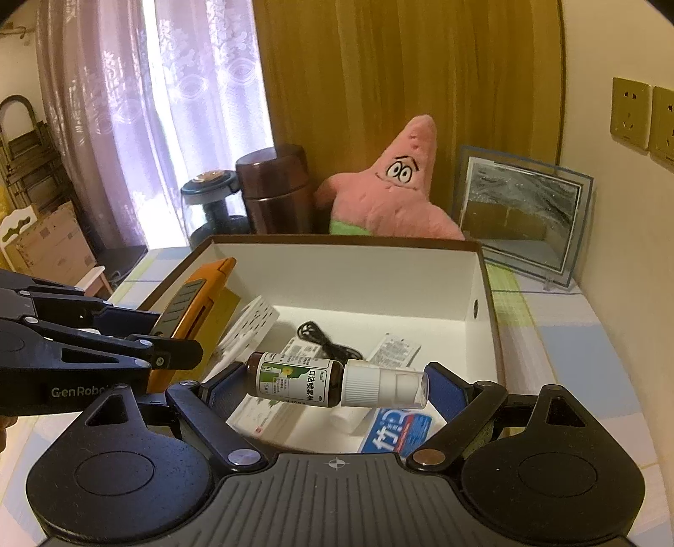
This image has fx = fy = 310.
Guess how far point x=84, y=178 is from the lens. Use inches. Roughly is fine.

Relative to the camera, point x=84, y=178 sits at a depth of 56 in.

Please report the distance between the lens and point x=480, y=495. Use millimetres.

Point x=480, y=495 sits 44 mm from the camera.

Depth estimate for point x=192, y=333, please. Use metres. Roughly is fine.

Point x=192, y=333 sits 0.18 m from the camera.

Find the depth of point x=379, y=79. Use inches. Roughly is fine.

Point x=379, y=79 appears at a camera distance of 16 in.

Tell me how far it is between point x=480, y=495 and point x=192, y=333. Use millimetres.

A straight line from point x=480, y=495 to point x=192, y=333 would be 181 mm long.

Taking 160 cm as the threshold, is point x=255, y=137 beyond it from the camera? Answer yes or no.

No.

